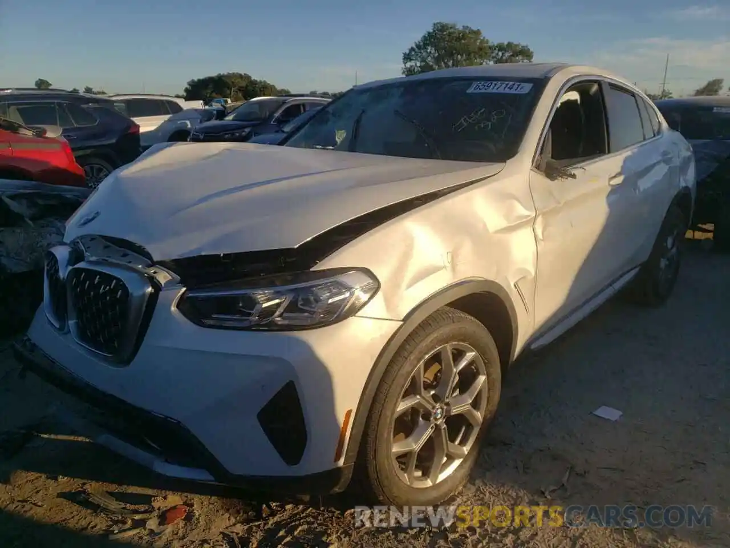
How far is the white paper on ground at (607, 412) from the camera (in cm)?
321.7
